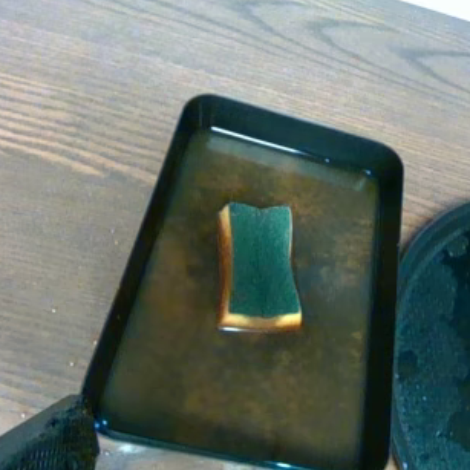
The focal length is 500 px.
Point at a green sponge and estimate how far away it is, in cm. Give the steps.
Pixel: (261, 299)
Edges: (221, 267), (290, 267)
Span in the image = 290 - 221 = 69 px
Real span ≈ 4.9 cm
Depth = focal length * real span / span in the image = 500 * 4.9 / 69 = 35.5 cm
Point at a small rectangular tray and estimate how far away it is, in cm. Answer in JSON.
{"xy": [267, 400], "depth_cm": 33.7}
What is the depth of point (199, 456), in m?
0.310
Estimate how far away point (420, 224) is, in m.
0.443
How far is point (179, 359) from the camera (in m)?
0.336
